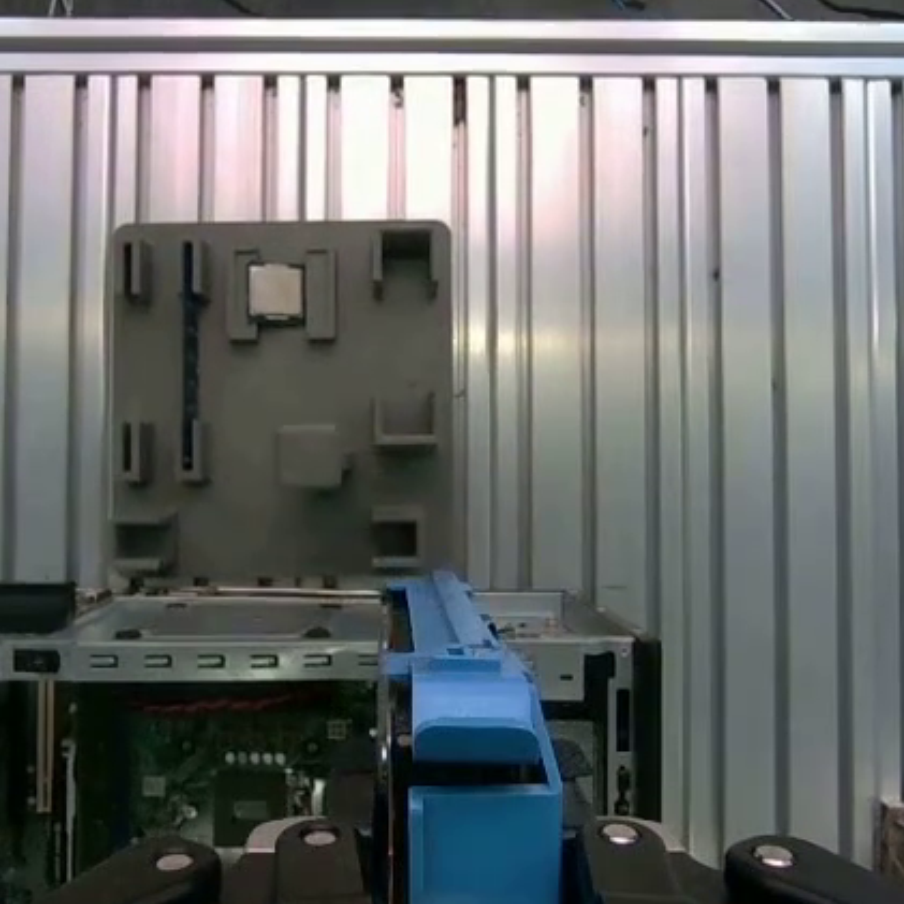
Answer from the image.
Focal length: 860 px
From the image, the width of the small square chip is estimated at 1.3 inches.
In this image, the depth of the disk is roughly 4.8 inches.
